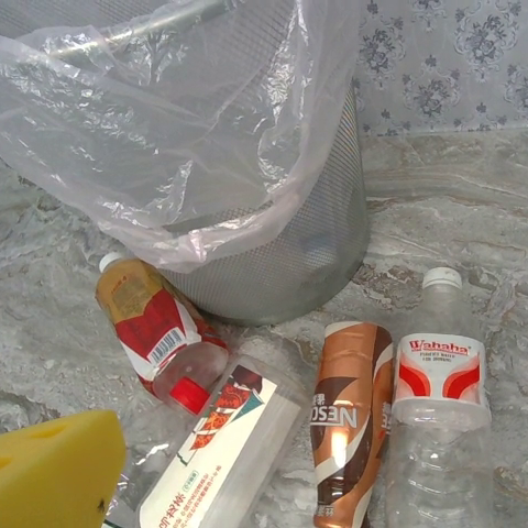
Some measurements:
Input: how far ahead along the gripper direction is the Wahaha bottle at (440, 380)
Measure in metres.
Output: 0.152 m
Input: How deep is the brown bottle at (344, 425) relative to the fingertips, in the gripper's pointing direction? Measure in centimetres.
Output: 14.1 cm
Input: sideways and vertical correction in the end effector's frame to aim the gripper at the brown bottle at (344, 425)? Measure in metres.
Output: right: 0.010 m / down: 0.145 m
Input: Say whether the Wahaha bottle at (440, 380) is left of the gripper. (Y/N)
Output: N
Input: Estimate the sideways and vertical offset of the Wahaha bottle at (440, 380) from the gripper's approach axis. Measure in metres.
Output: right: 0.072 m / down: 0.117 m
